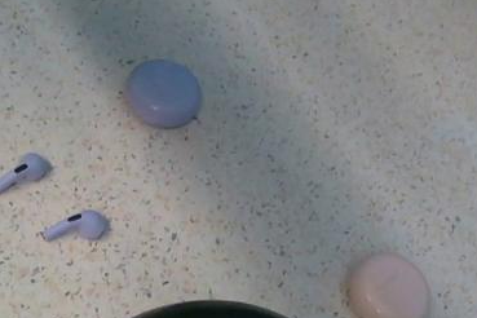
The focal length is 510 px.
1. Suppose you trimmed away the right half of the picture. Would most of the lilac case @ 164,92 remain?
Yes.
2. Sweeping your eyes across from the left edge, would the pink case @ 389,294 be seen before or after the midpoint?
After.
